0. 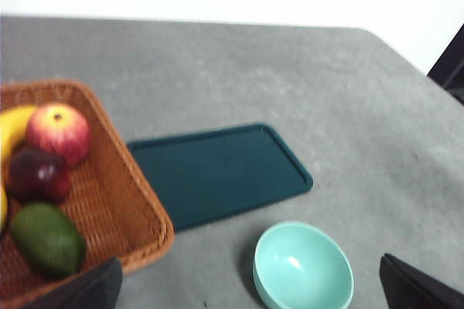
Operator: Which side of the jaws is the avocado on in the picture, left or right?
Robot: left
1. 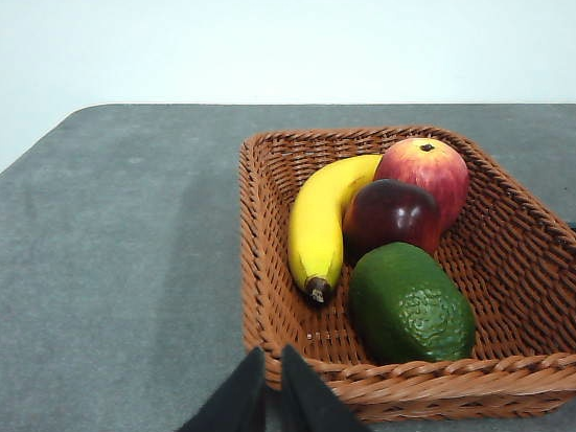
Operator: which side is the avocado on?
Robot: right
